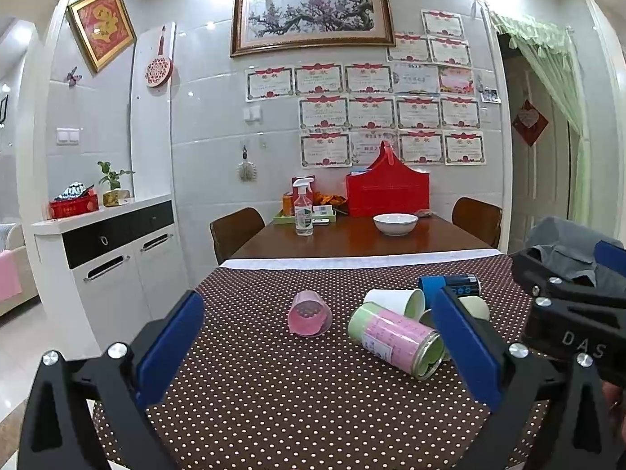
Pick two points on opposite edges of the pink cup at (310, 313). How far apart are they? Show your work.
Physical size ≈ 6.9 cm
Opposite edges: (288, 313), (331, 313)
Apparent size = 331 - 288 = 43 px
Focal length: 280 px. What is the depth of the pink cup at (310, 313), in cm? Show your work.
Distance = focal length · physical size / apparent size = 280 · 6.9 / 43 = 44.9 cm
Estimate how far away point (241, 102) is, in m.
1.507
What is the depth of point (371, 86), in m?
1.440
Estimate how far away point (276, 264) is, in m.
0.759
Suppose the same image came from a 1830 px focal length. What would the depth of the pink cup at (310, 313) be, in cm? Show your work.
Distance = focal length · physical size / apparent size = 1830 · 6.9 / 43 = 293.7 cm
